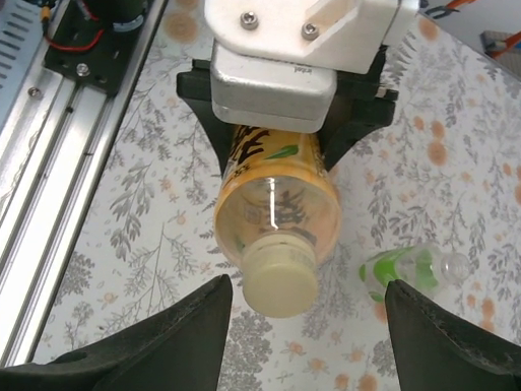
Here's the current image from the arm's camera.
Tap the pale yellow cap located at (280,281) on its left side, camera view. Does the pale yellow cap located at (280,281) end up farther or closer, relative to the green-tinted bottle located at (406,271)?
Answer:
closer
If I'm facing the camera, should I look to my right or left of the green-tinted bottle located at (406,271) to find the pale yellow cap located at (280,281)?
Answer:
right
